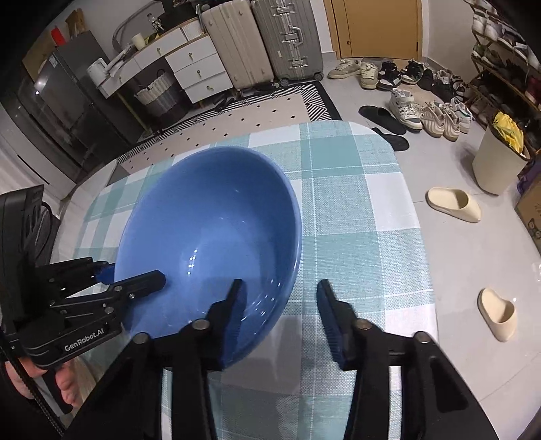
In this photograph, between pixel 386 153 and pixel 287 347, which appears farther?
pixel 386 153

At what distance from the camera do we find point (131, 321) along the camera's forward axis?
12.3 cm

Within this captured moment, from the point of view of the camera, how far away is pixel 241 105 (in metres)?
1.16

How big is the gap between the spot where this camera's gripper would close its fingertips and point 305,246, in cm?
7.5

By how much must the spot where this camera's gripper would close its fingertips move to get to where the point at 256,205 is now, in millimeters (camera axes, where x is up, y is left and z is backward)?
(61, 22, -43)

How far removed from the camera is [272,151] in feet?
0.86

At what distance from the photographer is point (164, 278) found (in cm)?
15.9

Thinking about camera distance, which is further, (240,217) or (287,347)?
(240,217)

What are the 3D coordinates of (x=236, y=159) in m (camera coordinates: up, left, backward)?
(0.061, 0.036, -0.159)

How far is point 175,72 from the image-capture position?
0.95 meters

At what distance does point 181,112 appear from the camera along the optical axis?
1.32 metres

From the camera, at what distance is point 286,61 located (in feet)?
3.23

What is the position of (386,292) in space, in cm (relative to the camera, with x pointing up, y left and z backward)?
(-5.1, -9.2, -16.0)

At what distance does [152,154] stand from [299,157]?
4.758 feet

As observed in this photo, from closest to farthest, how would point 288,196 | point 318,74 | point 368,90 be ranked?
point 288,196
point 368,90
point 318,74

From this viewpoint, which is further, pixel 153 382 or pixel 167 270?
pixel 167 270

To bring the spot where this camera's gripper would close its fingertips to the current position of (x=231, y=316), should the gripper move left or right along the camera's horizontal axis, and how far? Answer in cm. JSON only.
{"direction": "left", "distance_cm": 2.3}

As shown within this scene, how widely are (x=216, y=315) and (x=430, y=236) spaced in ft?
2.36

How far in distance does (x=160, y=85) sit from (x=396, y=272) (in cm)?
172.5

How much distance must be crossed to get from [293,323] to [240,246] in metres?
0.08

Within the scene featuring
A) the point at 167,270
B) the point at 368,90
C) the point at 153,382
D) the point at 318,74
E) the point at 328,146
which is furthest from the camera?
the point at 318,74

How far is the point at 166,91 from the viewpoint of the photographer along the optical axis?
3.641 ft

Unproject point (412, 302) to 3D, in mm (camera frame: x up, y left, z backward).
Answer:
(-59, -115, -149)

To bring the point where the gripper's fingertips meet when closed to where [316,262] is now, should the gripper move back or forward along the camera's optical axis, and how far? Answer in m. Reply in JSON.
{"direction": "forward", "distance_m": 0.058}

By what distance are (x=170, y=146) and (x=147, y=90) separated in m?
0.51

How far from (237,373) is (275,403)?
0.147ft

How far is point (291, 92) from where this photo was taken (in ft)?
3.59
